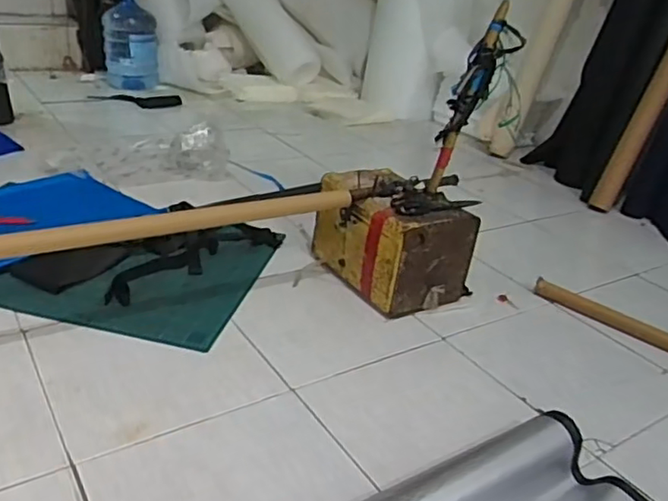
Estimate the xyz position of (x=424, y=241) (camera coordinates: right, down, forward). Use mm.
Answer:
(197, -19, 1316)

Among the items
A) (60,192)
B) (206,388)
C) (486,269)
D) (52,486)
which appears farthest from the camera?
(60,192)

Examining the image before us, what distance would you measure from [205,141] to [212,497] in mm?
1262

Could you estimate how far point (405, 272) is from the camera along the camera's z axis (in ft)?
4.397

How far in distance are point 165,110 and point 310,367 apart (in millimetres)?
1895

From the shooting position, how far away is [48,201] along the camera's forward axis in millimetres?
1682

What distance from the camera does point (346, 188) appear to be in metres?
1.403

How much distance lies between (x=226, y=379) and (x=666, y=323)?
1341 mm

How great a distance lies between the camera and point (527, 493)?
0.905 m

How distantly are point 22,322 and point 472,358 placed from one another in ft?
3.043

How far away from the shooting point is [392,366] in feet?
3.889

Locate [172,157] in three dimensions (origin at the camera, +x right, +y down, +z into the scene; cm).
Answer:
(-52.7, -30.4, 195.7)

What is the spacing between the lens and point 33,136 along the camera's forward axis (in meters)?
2.148

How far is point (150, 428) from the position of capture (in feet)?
3.275

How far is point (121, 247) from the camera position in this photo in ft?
4.731

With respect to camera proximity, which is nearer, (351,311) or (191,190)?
(351,311)

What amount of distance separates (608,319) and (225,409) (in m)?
0.918

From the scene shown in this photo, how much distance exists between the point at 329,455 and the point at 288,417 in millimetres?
108

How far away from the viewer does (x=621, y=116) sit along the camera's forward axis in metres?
1.870

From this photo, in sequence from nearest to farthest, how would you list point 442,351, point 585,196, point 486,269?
point 442,351 → point 486,269 → point 585,196

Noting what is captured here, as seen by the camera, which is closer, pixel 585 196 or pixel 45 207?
pixel 45 207

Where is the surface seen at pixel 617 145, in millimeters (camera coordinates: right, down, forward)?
(859, -319, 1851)
